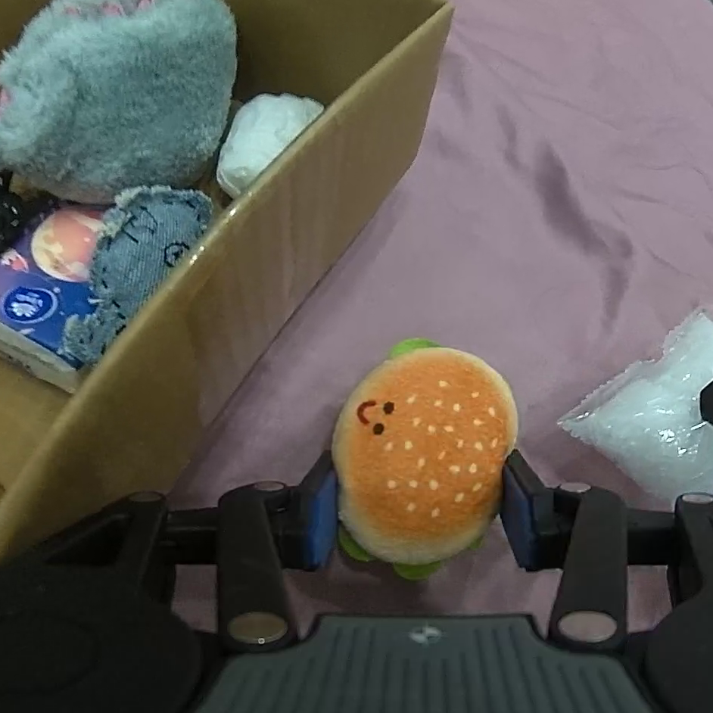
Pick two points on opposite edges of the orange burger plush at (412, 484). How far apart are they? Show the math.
Physical span ≈ 5.4 cm
Edge pixels: (392, 563), (447, 348)
Apparent span = sqrt((447 - 392)^2 + (563 - 348)^2) = 222 px
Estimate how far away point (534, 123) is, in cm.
25.4
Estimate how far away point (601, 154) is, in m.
0.274
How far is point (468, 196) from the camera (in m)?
0.238
